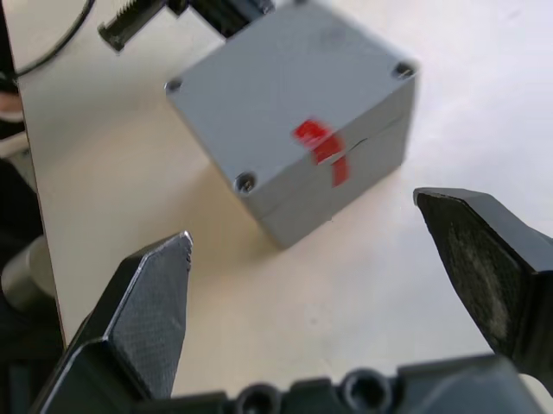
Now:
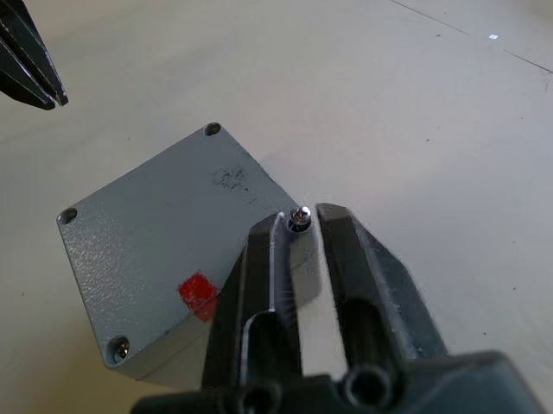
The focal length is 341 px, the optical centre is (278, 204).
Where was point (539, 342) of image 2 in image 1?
out of view
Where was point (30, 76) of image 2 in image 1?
out of view
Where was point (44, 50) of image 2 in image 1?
out of view
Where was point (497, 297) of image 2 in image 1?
out of view
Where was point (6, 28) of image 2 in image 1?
out of view
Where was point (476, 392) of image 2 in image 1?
on the gripper
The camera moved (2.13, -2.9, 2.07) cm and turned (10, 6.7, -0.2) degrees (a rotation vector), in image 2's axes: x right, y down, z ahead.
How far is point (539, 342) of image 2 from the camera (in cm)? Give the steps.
In image 1: out of view, so can't triangulate
Depth ≈ 13.1 cm
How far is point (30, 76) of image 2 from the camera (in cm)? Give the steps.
In image 1: out of view, so can't triangulate
Depth ≈ 13.2 cm
